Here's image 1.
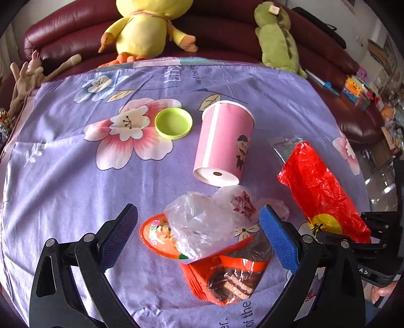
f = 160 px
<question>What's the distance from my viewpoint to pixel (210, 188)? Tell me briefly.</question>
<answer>It's roughly 19.1cm from the lens.</answer>
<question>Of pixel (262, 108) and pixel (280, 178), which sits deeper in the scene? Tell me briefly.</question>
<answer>Pixel (262, 108) is farther.</answer>
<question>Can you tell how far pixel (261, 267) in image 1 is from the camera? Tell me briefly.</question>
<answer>I'd estimate 8.6cm.</answer>
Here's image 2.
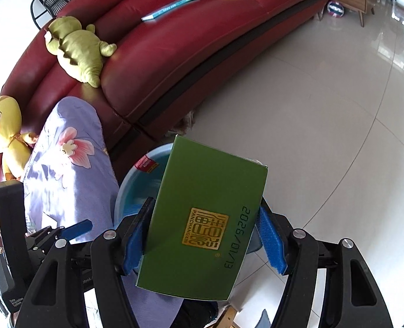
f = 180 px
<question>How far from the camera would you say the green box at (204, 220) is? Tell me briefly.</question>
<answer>It's 9.7cm away.</answer>
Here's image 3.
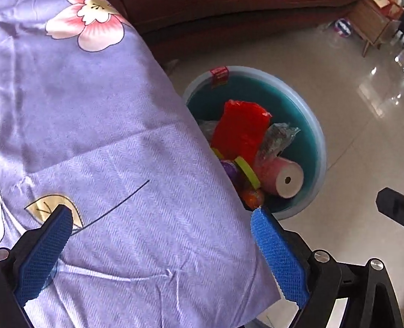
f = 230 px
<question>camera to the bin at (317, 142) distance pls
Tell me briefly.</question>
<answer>Its depth is about 32.5cm.</answer>
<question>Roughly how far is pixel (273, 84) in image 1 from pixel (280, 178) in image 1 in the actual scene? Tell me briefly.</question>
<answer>That's roughly 32.9cm.</answer>
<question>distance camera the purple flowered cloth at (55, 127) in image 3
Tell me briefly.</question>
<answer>About 17.6cm.</answer>
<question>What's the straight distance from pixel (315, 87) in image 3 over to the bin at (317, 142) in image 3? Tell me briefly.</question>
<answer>They're about 85.8cm apart.</answer>
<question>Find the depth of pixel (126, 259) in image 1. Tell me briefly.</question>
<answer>The depth is 13.3cm.</answer>
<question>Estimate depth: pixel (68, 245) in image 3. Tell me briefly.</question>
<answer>14.8cm, roughly.</answer>
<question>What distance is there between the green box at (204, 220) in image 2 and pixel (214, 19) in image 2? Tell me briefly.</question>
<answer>roughly 68.6cm</answer>
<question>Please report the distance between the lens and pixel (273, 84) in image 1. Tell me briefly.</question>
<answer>It's roughly 35.8cm from the lens.</answer>
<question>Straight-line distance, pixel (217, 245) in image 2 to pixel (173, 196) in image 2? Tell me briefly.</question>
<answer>The distance is about 3.8cm.</answer>
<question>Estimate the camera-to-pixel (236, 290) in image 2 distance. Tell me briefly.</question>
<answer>Looks like 53.1cm.</answer>
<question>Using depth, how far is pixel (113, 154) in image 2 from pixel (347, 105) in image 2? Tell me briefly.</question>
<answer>Roughly 103.8cm.</answer>
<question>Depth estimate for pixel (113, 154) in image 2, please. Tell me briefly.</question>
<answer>It's about 64.3cm away.</answer>
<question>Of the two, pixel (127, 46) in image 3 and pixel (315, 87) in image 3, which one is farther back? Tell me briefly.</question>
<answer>Probably pixel (315, 87) in image 3.</answer>
